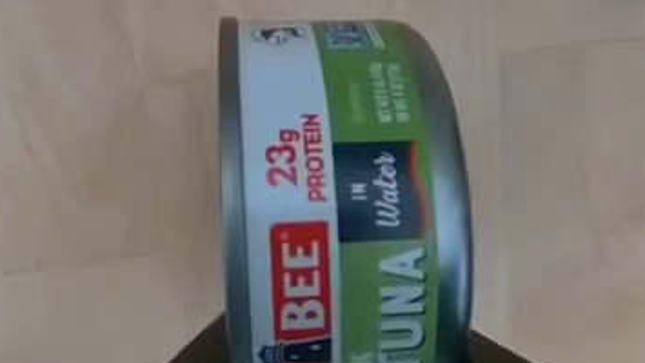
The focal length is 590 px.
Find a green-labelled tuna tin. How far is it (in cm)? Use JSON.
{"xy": [344, 175], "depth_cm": 7.4}
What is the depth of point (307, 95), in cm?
7.8
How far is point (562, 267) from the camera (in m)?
0.17
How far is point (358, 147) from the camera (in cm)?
7.5
